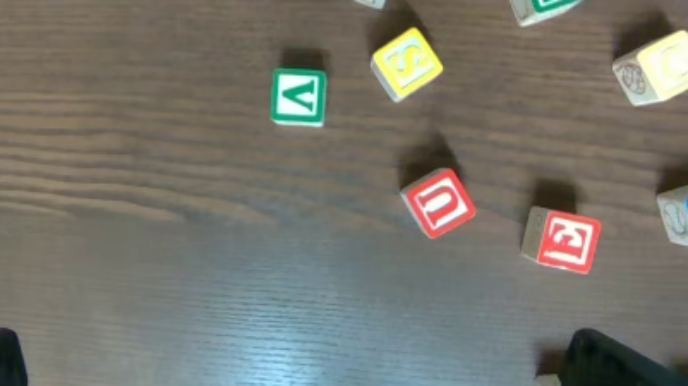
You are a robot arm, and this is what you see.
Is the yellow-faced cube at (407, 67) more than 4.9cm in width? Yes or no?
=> no
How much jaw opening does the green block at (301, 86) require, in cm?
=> about 3.0cm
